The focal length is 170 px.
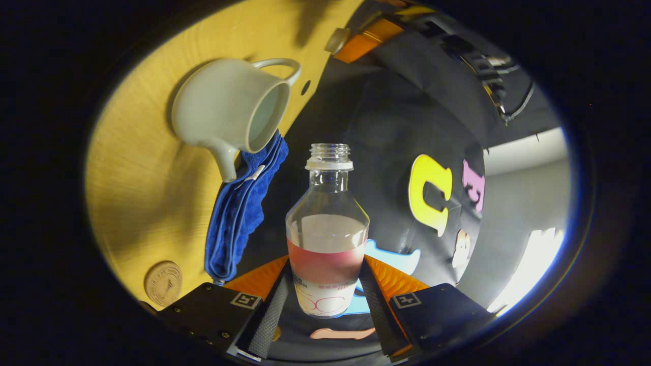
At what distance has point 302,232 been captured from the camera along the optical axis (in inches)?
3.64

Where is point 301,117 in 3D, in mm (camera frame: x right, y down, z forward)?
(-87, -280, 529)

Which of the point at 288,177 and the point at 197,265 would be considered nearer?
the point at 197,265

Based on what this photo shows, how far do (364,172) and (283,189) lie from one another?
0.263 metres

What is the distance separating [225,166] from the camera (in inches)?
3.46

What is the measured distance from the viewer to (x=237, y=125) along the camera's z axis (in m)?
0.072

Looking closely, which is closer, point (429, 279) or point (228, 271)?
point (228, 271)

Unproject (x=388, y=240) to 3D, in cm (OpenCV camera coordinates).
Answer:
(20.9, 20.2, 49.6)

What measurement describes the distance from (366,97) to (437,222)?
2.285ft

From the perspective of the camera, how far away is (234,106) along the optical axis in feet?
0.221

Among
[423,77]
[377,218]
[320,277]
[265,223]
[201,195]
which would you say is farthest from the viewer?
[423,77]

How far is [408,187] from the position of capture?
1.808ft

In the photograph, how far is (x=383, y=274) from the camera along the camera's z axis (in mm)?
95

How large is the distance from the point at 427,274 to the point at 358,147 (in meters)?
0.699

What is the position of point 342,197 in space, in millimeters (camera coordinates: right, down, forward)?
(10, 7, 101)

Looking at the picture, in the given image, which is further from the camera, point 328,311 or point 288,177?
point 288,177

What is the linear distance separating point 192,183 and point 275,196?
32.4cm

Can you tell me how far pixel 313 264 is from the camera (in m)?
0.092

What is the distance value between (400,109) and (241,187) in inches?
30.20

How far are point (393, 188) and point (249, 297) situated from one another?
0.554 metres

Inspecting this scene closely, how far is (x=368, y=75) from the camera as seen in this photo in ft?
2.171

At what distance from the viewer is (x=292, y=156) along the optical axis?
490 millimetres

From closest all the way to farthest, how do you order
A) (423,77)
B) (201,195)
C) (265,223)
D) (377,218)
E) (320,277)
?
(320,277) < (201,195) < (265,223) < (377,218) < (423,77)
